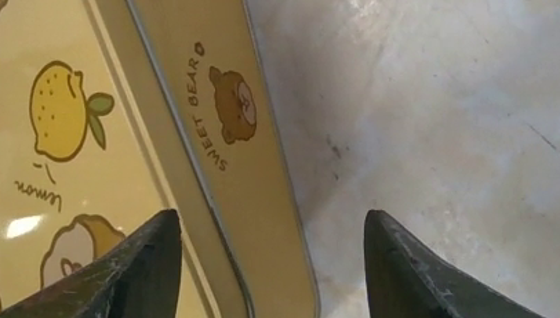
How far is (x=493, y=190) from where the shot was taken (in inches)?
7.04

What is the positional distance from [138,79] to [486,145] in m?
0.103

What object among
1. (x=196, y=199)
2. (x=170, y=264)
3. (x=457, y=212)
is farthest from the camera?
(x=457, y=212)

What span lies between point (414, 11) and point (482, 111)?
3.7cm

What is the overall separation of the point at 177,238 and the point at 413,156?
0.088 m

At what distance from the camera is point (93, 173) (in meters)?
0.173

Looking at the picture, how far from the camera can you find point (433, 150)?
0.187 m

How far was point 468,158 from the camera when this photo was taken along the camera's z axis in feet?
0.596

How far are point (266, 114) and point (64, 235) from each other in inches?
3.13

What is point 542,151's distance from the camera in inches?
6.64

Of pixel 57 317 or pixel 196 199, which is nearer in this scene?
pixel 57 317

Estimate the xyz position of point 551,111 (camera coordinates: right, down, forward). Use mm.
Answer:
(76, -13, 166)

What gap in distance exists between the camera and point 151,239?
11.7 centimetres

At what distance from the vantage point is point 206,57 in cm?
19.4

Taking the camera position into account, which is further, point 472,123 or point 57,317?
point 472,123

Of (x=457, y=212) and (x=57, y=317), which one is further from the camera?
(x=457, y=212)

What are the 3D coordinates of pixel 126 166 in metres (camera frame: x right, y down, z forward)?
(-0.042, 0.002, 0.164)

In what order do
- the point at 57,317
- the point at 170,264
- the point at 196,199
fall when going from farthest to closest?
the point at 196,199, the point at 170,264, the point at 57,317

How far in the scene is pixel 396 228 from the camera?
4.95 inches

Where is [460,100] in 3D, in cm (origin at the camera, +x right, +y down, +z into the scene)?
(5.5, -1.8, 18.0)

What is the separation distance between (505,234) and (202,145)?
9.6cm

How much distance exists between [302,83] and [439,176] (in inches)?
2.28

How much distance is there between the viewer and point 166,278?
4.88 inches
